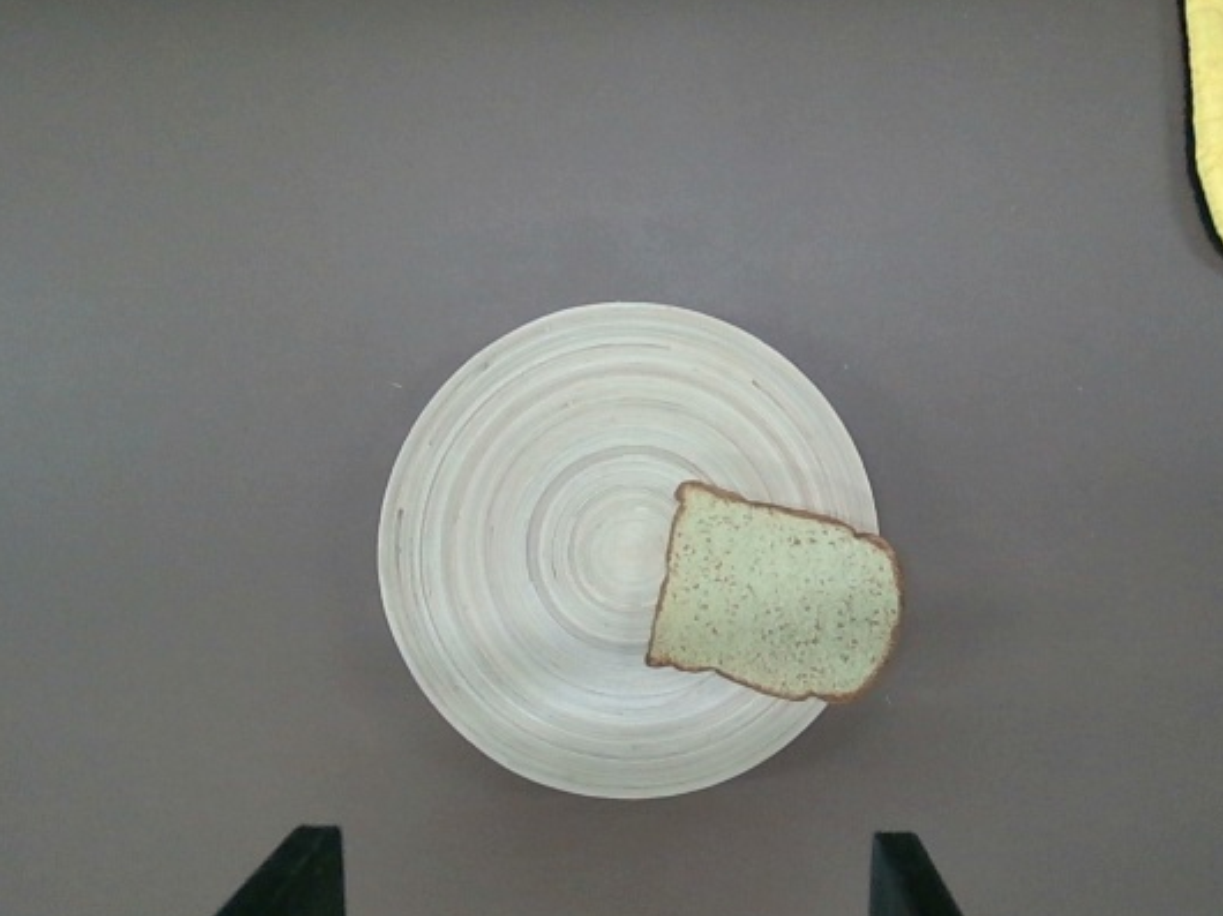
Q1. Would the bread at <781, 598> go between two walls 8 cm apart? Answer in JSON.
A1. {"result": false}

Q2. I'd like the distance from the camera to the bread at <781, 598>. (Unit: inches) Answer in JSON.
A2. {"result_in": 21}

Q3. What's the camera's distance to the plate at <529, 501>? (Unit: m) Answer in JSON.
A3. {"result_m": 0.56}

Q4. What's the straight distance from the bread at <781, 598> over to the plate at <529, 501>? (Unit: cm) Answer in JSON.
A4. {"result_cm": 17}

